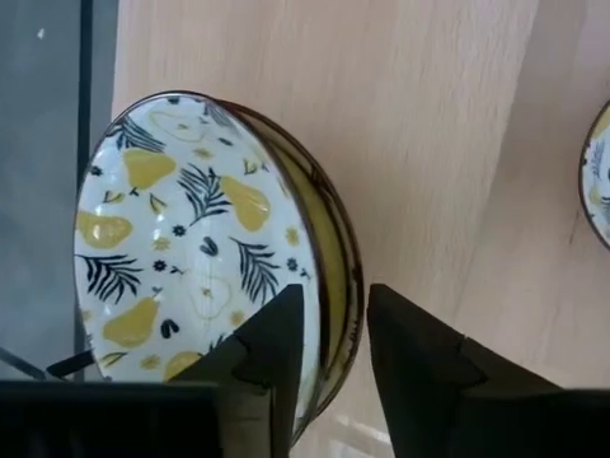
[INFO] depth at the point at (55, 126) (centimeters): 160
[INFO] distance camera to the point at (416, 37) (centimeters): 15
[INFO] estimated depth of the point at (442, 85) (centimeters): 15
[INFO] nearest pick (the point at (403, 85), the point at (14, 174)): point at (403, 85)
